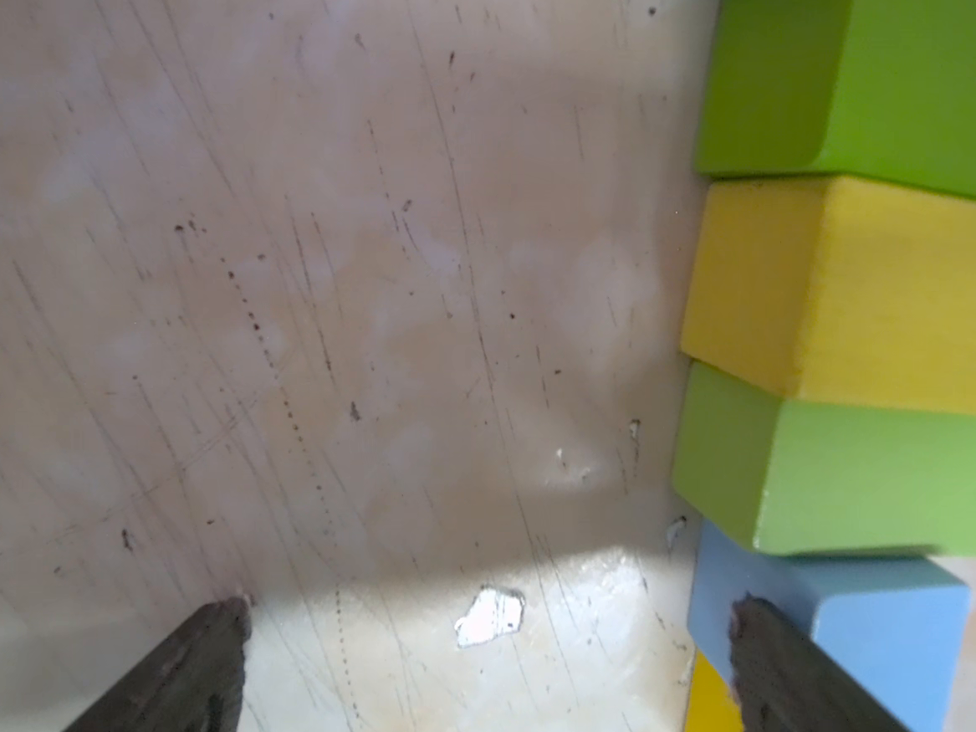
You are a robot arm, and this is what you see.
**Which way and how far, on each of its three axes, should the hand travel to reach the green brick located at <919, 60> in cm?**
right 5.8cm, up 8.3cm and forward 1.7cm

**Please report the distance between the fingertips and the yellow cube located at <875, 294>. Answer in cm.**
about 7.9cm

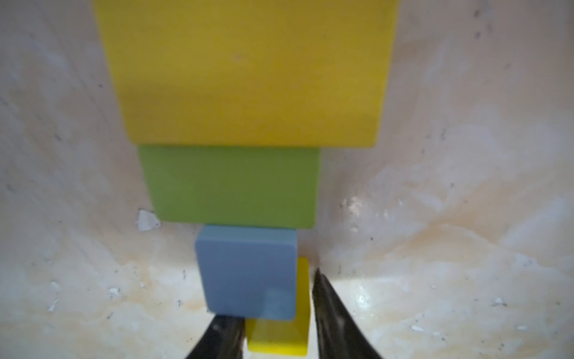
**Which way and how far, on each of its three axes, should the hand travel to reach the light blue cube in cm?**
left 1.1cm, up 3.9cm and back 1.9cm

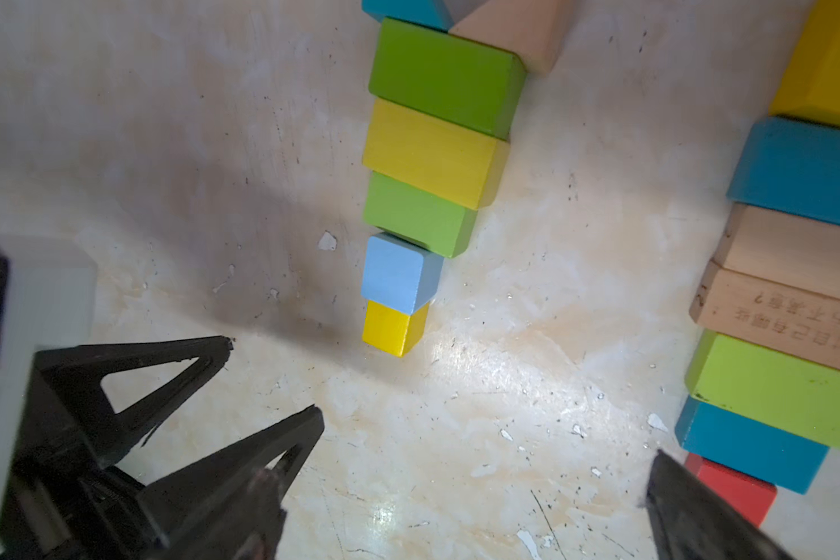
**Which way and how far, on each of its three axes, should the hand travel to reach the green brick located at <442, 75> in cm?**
left 1.1cm, up 8.4cm and forward 11.5cm

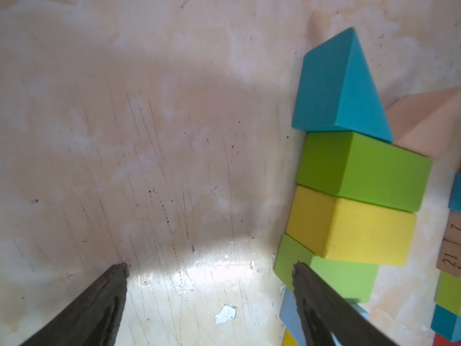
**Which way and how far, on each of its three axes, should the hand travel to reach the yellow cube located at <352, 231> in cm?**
right 7.3cm, up 1.8cm and forward 1.0cm

